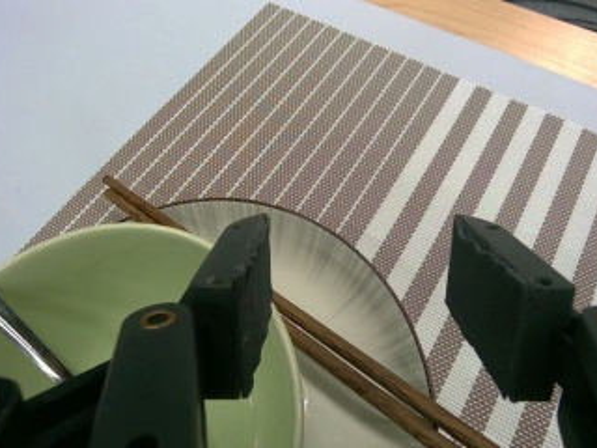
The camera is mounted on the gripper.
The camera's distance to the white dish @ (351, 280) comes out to 7.1 inches.
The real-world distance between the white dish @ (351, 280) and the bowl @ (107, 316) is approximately 4.1 inches.
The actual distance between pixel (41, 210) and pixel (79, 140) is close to 1.9 inches.
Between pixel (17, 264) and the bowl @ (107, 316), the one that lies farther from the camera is the bowl @ (107, 316).
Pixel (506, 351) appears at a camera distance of 2.7 inches.
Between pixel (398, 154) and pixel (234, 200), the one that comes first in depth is pixel (234, 200).
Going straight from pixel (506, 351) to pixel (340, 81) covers 8.8 inches.
